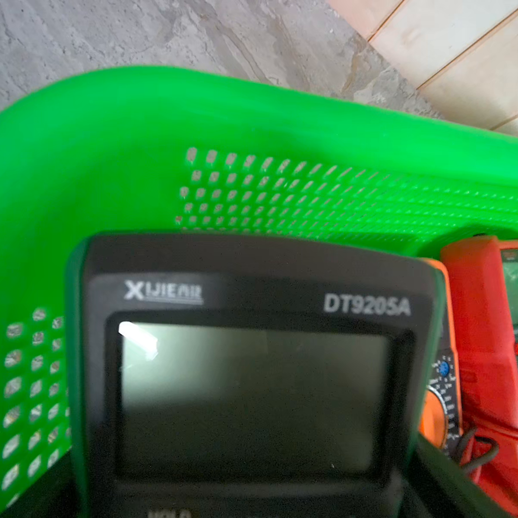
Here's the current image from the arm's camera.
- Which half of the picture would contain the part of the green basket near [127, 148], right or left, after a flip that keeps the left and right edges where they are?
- Left.
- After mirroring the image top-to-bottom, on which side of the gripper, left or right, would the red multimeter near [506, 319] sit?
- Right.
